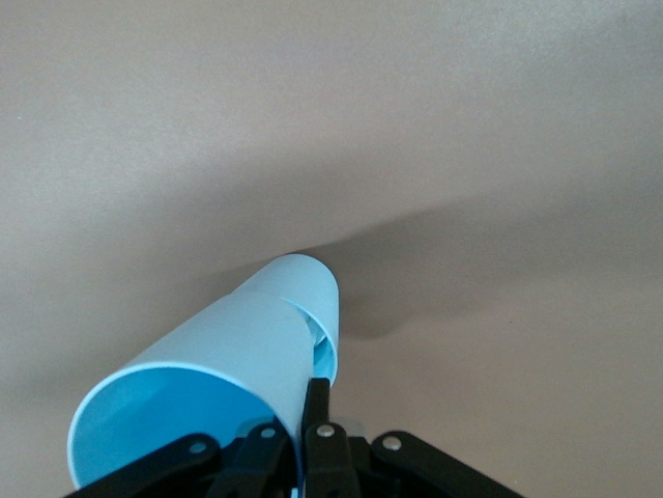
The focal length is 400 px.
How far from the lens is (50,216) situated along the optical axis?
0.282 metres

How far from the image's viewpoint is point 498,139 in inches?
9.18

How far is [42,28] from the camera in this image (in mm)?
239

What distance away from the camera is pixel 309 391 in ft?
0.478

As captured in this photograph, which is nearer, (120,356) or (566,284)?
(566,284)

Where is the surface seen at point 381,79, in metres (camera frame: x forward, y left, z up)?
(0.230, -0.027, 0.098)

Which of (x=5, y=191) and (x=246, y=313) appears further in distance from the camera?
(x=5, y=191)

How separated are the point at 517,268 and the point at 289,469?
0.201 metres

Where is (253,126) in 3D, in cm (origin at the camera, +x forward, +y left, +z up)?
(24.7, 5.0, 7.7)

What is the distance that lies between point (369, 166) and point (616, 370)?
22.3 cm

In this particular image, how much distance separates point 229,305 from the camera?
169 mm

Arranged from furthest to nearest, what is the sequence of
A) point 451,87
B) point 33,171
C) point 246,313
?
point 33,171 > point 451,87 > point 246,313

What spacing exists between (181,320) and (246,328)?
17.4 centimetres

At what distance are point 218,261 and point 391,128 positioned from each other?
0.482 feet

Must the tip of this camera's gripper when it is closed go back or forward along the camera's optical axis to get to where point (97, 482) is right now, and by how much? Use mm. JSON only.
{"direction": "back", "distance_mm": 69}

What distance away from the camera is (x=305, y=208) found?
26.2 centimetres

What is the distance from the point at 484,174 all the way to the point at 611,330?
0.140 metres

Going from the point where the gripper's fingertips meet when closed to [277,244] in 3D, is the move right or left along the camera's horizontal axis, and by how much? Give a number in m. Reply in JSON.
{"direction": "left", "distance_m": 0.028}

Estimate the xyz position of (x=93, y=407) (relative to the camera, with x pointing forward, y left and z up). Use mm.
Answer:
(137, 83, -54)

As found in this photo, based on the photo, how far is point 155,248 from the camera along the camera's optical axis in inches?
11.12

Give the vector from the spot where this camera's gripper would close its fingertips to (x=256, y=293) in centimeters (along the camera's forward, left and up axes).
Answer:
(2.4, 2.6, 4.0)

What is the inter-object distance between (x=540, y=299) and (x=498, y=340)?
0.133 ft

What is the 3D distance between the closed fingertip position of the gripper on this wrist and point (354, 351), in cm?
13.5

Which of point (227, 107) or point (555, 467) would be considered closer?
point (227, 107)

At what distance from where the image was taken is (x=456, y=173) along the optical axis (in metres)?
0.243

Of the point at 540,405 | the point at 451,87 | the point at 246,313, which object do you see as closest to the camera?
the point at 246,313

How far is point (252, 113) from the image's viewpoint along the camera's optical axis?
0.244 metres
